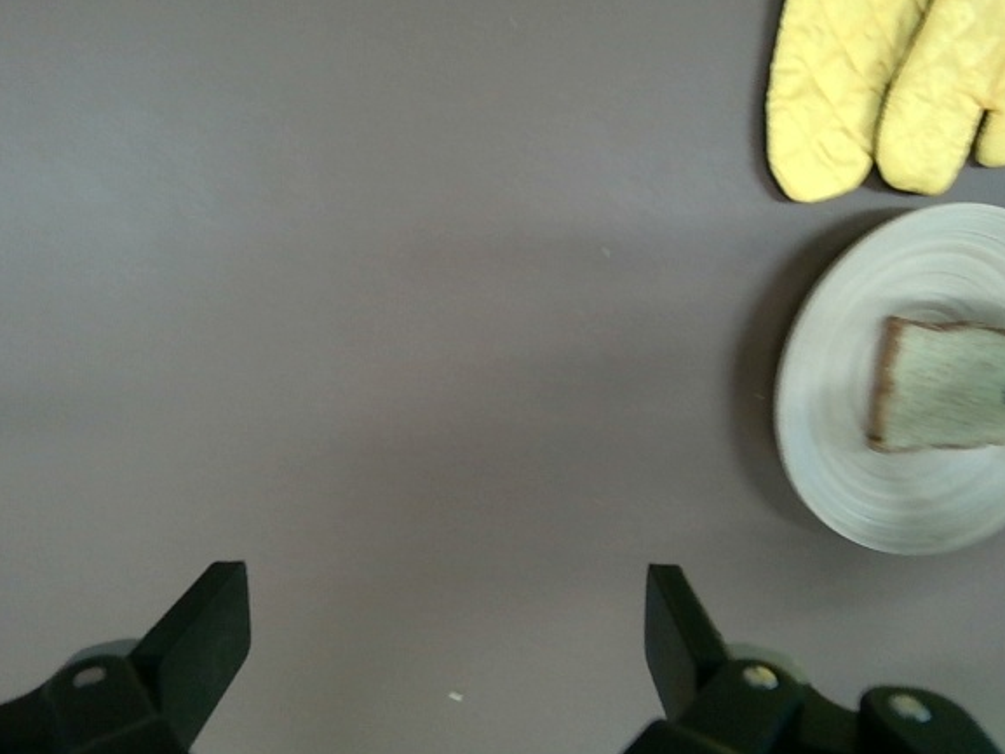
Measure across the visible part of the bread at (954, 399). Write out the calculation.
True size ≈ 11.0 cm
Opposite edges: (951, 449), (961, 322)
Size in the image = √((961 − 951)² + (449 − 322)²) = 127 px
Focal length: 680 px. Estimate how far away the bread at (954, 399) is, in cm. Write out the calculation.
Depth = focal length × true size / size in the image = 680 × 11.0 / 127 = 58.9 cm
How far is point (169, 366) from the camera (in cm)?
47.7
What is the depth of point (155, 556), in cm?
50.1
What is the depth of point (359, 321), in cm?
49.7
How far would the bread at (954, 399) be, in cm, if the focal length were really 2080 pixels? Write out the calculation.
Depth = focal length × true size / size in the image = 2080 × 11.0 / 127 = 180.2 cm
